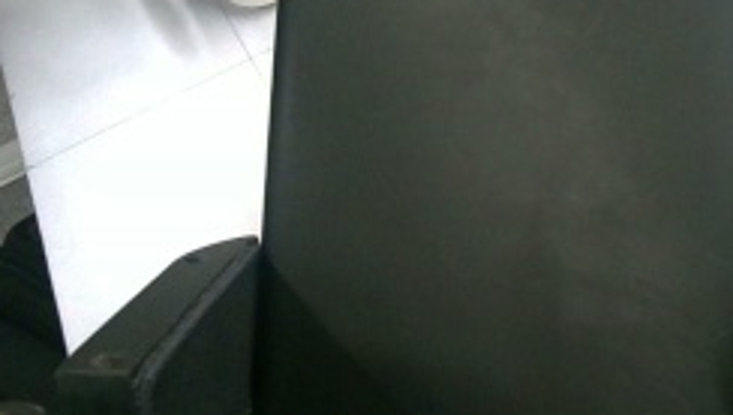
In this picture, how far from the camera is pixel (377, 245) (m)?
0.081 meters, roughly.
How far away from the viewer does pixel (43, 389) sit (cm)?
I'd say 26.4 centimeters.
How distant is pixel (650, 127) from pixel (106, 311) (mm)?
The distance is about 222 millimeters.
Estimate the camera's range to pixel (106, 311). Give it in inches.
10.0 inches.
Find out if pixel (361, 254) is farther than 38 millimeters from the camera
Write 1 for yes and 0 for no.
1
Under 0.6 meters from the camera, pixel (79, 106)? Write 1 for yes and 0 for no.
1
